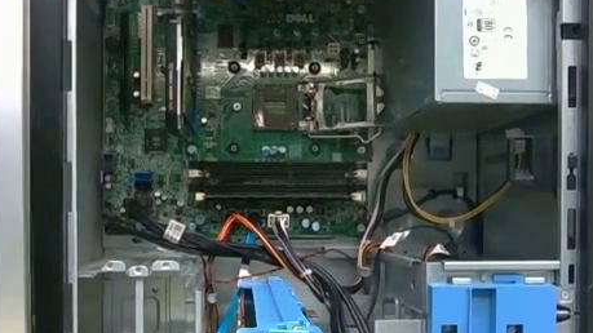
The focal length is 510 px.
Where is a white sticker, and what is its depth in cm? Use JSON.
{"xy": [496, 30], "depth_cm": 33.6}
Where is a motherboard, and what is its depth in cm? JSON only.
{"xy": [243, 94], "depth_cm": 47.4}
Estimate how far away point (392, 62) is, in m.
0.427
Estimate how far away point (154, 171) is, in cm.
47.1
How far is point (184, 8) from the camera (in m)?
0.412
